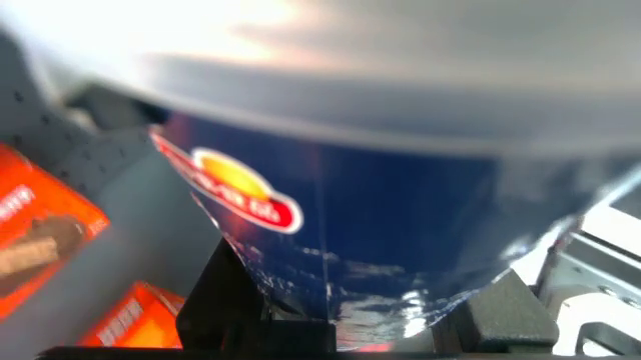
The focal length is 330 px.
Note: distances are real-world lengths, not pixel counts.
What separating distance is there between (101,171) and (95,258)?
0.292 feet

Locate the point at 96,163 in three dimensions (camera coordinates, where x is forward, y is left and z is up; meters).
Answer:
(0.324, 0.225, 0.021)

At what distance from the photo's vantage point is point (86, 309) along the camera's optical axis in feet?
0.912

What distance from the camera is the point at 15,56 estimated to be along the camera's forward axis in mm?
236

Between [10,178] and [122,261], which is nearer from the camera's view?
[10,178]

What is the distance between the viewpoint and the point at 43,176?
0.247m

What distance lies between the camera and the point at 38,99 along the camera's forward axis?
25.9 centimetres

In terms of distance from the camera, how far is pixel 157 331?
0.171 m

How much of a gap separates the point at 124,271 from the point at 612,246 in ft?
1.802

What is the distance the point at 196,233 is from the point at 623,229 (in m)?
0.502

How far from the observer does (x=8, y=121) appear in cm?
25.0

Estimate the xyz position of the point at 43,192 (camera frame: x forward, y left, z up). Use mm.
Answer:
(252, 217, -6)

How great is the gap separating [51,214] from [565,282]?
56.5cm

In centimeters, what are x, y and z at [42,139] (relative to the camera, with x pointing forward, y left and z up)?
(27.5, 23.8, 3.8)

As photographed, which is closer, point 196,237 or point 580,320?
point 196,237

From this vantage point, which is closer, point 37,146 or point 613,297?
point 37,146

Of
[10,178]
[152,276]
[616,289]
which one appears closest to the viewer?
[10,178]

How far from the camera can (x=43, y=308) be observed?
28.1 centimetres

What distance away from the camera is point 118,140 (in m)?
0.333

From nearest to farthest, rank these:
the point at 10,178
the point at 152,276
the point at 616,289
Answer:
1. the point at 10,178
2. the point at 152,276
3. the point at 616,289

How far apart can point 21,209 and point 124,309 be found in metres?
0.143

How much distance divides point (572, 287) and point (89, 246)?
55.2 cm

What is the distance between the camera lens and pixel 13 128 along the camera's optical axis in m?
0.255
